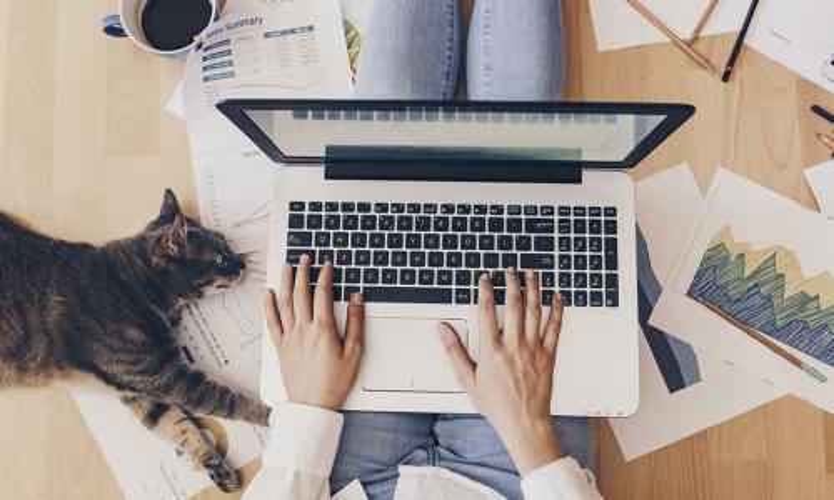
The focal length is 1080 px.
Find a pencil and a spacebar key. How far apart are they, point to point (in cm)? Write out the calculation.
Pencil: at (766, 342), depth ≈ 116.0 cm
Spacebar key: at (407, 295), depth ≈ 105.5 cm
Offset across the image ≈ 38.7 cm
Depth offset = 116.0 - 105.5 = 10.5 cm
Distance = sqrt(offset across the image^2 + depth offset^2) = sqrt(38.7^2 + 10.5^2) = 40.1 cm
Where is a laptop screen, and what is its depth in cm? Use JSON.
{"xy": [456, 130], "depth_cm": 96.8}
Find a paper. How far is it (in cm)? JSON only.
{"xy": [666, 354], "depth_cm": 116.6}
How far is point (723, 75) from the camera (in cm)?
119.8
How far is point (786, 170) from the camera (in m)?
1.188
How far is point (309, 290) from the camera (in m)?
1.063
